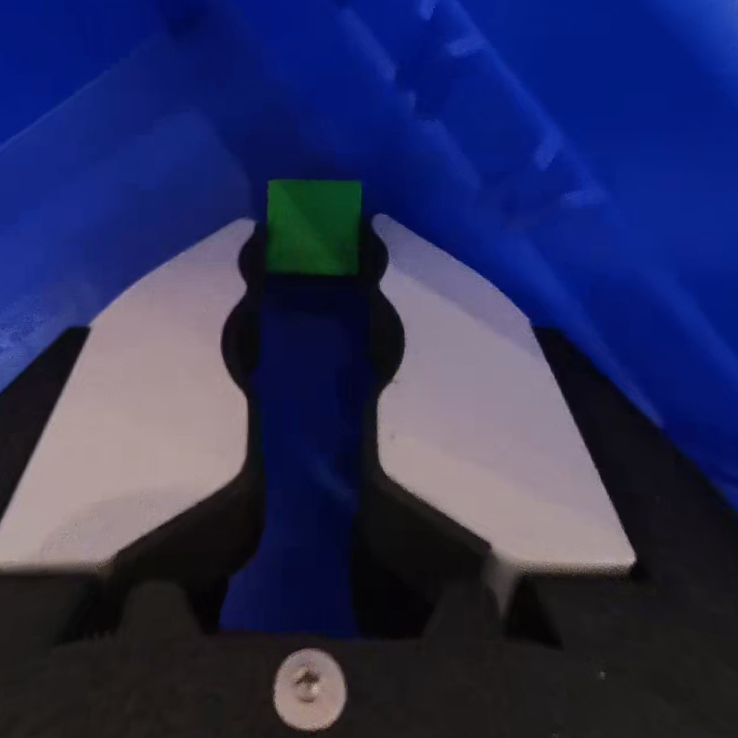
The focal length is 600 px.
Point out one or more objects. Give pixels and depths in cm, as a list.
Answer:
- green cube [314,226]: 12.4 cm

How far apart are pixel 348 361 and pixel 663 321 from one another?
0.08m

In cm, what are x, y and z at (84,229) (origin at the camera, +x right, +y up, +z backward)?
(-7.0, 3.5, -13.9)

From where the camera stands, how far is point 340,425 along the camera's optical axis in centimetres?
14.9

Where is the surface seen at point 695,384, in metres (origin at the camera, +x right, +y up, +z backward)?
(0.041, -0.001, -0.082)

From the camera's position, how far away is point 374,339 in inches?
4.14

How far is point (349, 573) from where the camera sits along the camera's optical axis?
15.3cm

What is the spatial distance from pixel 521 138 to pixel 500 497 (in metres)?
0.04

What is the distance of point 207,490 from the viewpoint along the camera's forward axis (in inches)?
2.79

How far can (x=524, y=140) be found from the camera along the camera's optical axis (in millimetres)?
73

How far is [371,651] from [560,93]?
0.06 metres

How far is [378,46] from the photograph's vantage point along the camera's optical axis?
88 mm

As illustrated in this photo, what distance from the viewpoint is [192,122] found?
138 mm

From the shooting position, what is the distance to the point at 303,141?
0.458ft
